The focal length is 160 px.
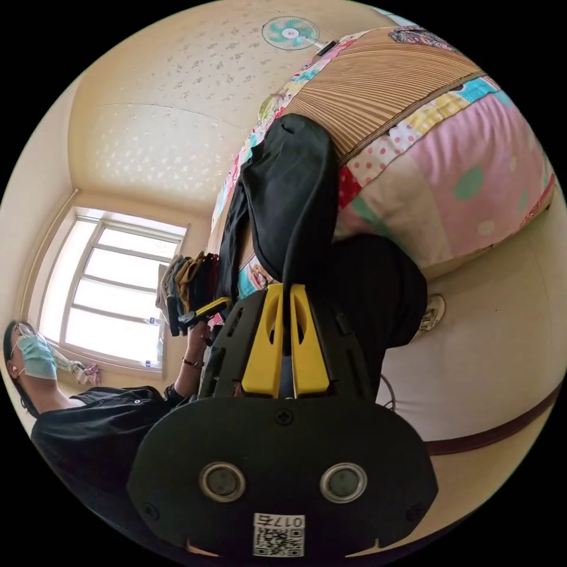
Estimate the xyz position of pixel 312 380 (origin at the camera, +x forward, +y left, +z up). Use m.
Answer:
(0.061, -0.012, -0.037)

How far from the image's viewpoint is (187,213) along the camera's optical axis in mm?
2040

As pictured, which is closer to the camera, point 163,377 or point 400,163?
point 400,163

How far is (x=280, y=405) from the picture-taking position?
4.7 centimetres

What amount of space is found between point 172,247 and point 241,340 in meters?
2.558

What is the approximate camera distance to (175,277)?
0.723 metres

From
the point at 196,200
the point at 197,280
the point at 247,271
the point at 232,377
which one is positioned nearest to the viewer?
the point at 232,377

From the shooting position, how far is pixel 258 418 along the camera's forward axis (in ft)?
0.142

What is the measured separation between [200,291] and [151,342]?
4.620 ft

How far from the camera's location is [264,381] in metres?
0.060

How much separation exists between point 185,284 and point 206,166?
162.4 cm

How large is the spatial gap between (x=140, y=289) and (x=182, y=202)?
1297 mm

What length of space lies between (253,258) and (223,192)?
1563 mm

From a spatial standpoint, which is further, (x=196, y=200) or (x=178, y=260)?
(x=196, y=200)

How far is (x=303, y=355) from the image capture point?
7.0 centimetres

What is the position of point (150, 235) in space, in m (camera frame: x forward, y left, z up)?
(1.842, 1.905, 0.768)

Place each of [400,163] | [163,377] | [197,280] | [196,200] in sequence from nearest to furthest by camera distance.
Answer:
[400,163], [197,280], [163,377], [196,200]

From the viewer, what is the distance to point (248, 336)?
0.078 m

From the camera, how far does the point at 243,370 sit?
64mm

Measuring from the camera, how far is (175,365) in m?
1.447

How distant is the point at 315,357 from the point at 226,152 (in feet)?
6.775

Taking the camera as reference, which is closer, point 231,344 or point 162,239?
point 231,344

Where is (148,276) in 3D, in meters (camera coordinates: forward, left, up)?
(1.691, 1.715, 0.156)
